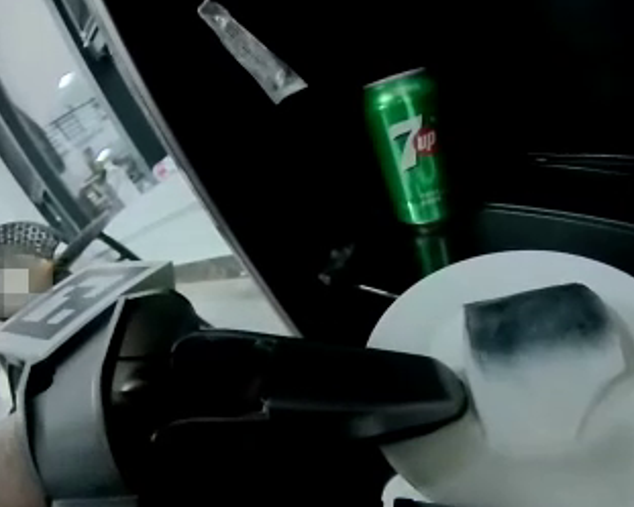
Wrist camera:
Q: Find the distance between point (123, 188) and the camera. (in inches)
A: 55.0 inches
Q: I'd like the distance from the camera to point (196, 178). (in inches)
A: 7.8 inches
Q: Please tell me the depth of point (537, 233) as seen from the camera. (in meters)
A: 0.203 meters
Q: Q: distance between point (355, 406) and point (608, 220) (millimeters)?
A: 228 millimeters
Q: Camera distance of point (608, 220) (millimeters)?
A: 170 millimeters
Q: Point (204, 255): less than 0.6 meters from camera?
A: no
